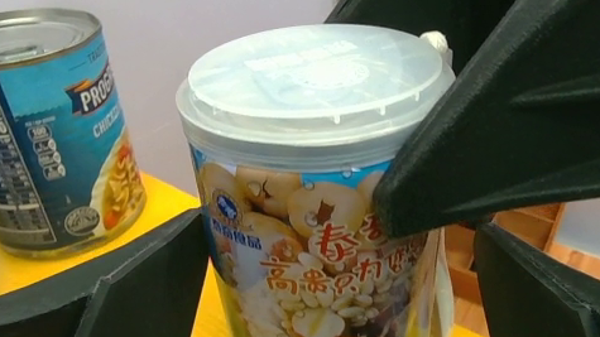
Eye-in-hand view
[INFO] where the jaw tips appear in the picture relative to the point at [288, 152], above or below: below
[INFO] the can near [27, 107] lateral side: left
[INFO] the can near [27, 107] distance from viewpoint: 22.0 centimeters
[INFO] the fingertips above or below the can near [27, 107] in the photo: below
